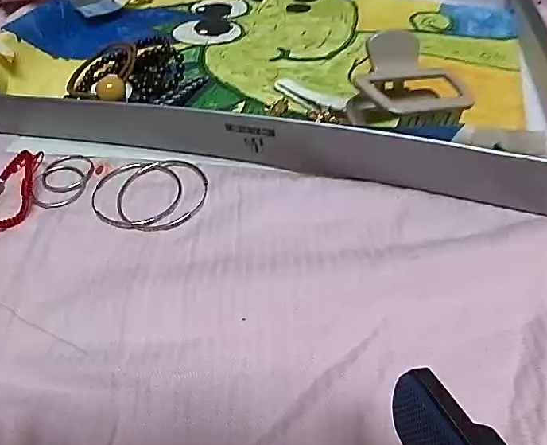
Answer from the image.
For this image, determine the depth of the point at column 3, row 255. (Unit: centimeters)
~19.9 centimeters
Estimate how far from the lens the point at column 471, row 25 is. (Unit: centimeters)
~34.2 centimeters
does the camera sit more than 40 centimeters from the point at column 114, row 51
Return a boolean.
False
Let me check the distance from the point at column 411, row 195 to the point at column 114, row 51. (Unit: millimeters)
~220 millimeters
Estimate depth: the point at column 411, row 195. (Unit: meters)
~0.223 meters
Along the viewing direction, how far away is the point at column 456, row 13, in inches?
~14.0 inches
